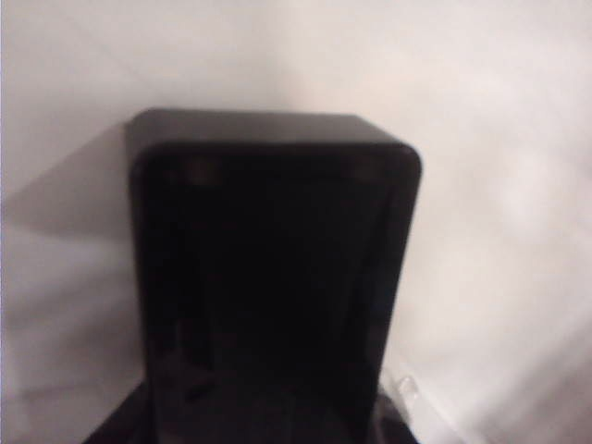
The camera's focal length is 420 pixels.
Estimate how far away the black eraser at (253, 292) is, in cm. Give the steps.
True size ≈ 4.9 cm
Opposite edges: (140, 292), (395, 294)
Size in the image = √((395 − 140)² + (294 − 292)²) = 255 px
Distance = focal length × true size / size in the image = 420 × 4.9 / 255 = 8.1 cm
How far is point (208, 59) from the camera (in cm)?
8.7
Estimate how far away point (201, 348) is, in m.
0.079
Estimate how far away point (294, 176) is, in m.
0.072
